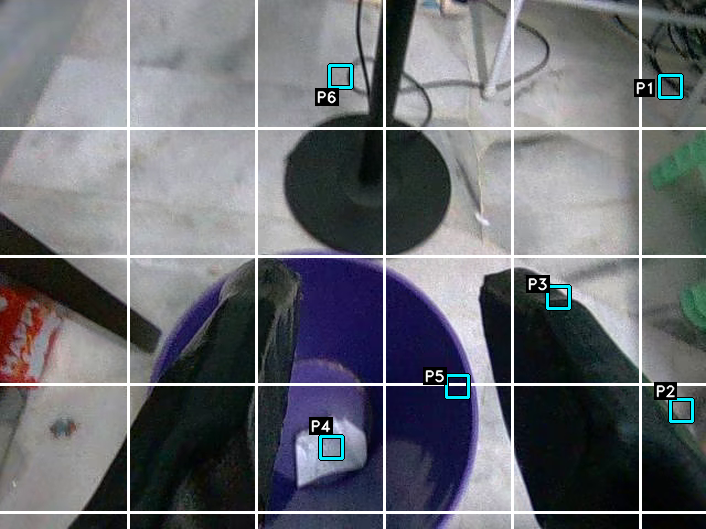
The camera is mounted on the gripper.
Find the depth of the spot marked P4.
approx. 60.4 cm
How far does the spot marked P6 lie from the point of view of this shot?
approx. 87.5 cm
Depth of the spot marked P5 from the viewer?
approx. 41.3 cm
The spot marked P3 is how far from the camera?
approx. 7.9 cm
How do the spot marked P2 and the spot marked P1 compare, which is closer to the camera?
the spot marked P2
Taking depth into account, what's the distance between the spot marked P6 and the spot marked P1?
approx. 68.9 cm
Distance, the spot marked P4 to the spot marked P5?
approx. 26.5 cm
